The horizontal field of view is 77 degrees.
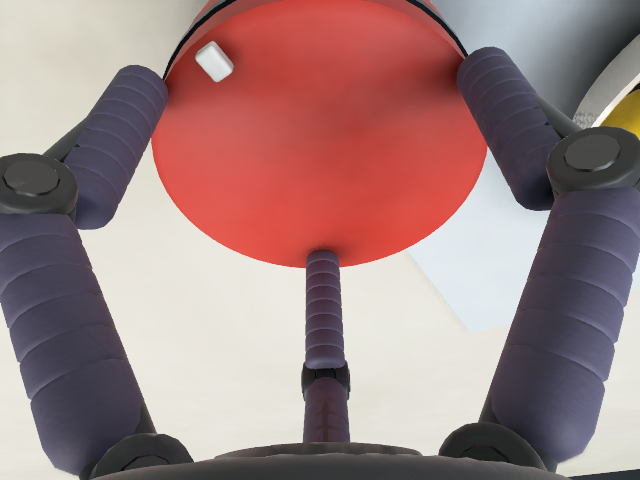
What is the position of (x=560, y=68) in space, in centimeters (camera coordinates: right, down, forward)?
(11.3, -8.0, 18.9)

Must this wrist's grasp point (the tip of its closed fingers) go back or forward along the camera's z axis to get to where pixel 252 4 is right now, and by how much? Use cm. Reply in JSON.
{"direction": "back", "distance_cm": 2.8}

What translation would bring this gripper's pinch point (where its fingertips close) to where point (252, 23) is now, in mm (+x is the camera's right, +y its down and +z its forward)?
(-15, -28, -29)

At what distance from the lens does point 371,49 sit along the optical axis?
0.104m

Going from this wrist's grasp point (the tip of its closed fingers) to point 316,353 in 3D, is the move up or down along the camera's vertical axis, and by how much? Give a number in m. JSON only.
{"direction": "down", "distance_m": 0.063}

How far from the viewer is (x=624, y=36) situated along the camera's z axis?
178mm

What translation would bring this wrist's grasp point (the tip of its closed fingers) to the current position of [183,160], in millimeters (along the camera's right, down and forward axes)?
(-43, -1, 2)

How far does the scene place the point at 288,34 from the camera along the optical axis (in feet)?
0.329

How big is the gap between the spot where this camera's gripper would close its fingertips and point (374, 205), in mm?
31

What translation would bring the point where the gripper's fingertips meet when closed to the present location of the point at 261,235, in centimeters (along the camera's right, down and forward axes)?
(-2.2, 2.3, 3.1)

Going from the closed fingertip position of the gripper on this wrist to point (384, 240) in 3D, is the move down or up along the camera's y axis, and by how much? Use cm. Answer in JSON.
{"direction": "down", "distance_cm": 2.5}

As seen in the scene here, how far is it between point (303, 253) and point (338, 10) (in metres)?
0.094

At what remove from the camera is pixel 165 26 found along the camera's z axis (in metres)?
0.174

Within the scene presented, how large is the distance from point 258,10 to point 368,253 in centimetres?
10.0

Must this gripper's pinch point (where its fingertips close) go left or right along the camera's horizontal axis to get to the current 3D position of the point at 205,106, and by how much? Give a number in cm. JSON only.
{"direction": "left", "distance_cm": 3.1}

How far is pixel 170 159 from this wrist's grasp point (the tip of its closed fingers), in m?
0.047

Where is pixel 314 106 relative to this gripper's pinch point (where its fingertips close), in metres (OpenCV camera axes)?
(0.000, -0.014, -0.012)

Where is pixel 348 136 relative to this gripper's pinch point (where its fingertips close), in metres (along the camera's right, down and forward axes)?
(0.010, -0.007, -0.004)

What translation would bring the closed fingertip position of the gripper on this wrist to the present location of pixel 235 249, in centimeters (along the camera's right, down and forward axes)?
(-3.3, 2.8, 3.7)

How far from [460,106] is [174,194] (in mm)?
97
